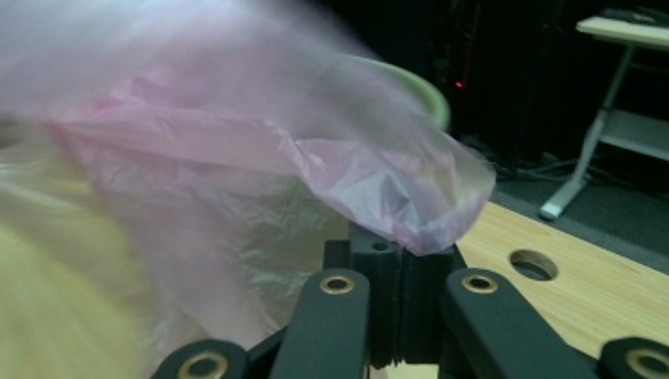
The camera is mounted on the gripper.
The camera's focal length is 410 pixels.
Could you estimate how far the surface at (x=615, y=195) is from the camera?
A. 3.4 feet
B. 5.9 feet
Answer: B.
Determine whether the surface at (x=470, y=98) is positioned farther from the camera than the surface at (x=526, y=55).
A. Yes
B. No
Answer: A.
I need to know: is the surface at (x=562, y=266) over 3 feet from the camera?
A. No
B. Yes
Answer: A.
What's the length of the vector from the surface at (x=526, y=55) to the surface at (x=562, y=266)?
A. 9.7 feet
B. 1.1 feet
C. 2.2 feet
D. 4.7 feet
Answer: D.
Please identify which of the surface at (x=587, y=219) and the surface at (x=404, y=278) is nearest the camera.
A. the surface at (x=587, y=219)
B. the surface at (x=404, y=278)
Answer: B.
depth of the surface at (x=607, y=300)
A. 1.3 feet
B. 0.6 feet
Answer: A.
